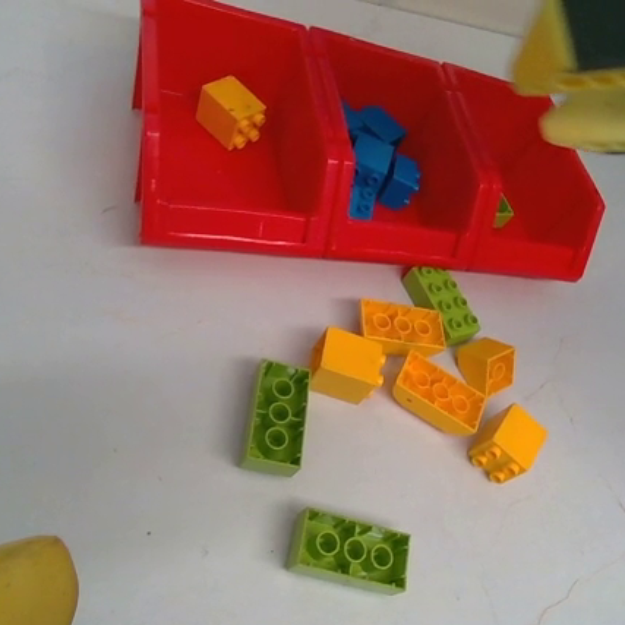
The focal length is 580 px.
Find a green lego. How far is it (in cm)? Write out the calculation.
Position in the image: (338, 549)
Edge pixels: (293, 537), (406, 565)
Apparent span = √((406 - 293)² + (565 - 537)²) = 116 px
True span ≈ 6.6 cm
Depth = focal length · true span / apparent span = 580 · 6.6 / 116 = 33.0 cm
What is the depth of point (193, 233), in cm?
35.8
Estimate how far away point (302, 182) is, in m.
0.407
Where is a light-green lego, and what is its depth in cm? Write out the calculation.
Position in the image: (432, 289)
Edge pixels: (415, 267), (469, 338)
Apparent span = √((469 - 415)² + (338 - 267)²) = 89 px
True span ≈ 6.7 cm
Depth = focal length · true span / apparent span = 580 · 6.7 / 89 = 43.7 cm
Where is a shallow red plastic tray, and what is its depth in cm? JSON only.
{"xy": [272, 196], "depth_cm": 43.8}
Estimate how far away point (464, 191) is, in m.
0.438
